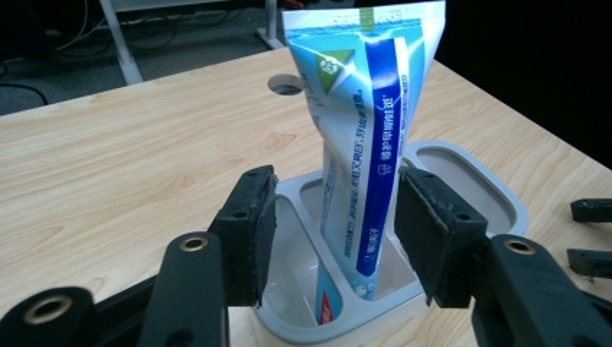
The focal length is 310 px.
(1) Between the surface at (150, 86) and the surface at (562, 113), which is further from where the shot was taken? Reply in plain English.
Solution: Probably the surface at (562, 113).
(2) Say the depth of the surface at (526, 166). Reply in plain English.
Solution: 14.0 inches or so.
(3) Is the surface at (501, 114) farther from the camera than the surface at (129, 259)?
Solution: Yes
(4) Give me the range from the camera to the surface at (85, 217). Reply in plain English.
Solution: Estimated at 10.4 inches.
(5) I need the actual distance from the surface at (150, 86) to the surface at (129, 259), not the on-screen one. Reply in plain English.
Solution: That's roughly 9.1 inches.
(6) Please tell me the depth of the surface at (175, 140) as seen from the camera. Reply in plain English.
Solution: I'd say 13.0 inches.
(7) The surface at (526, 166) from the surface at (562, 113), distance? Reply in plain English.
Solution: 10.0 inches or so.
